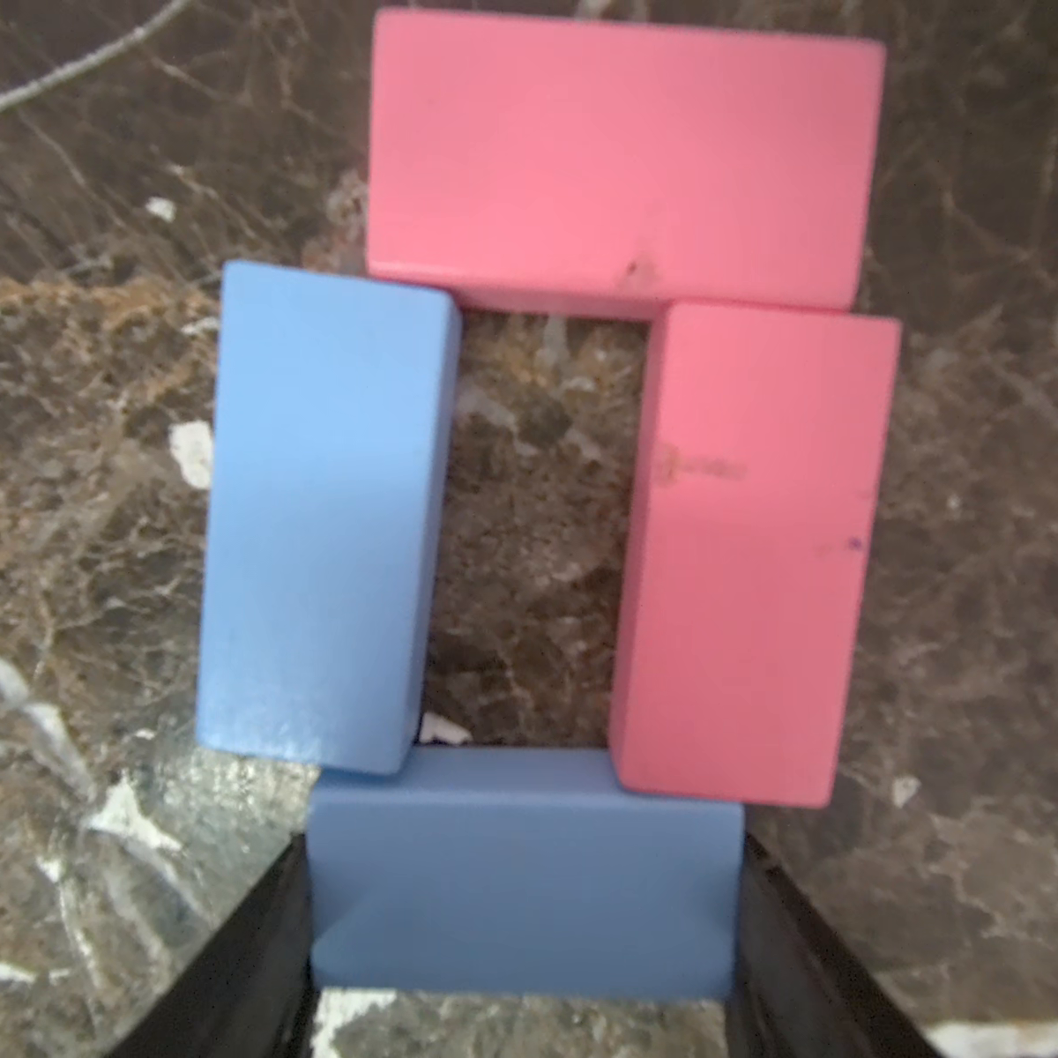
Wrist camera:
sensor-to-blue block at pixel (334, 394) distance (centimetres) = 8
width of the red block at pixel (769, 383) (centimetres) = 3
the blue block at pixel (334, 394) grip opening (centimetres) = 3
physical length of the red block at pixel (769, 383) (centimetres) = 6
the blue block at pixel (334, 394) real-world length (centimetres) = 6
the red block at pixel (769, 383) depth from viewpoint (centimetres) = 7
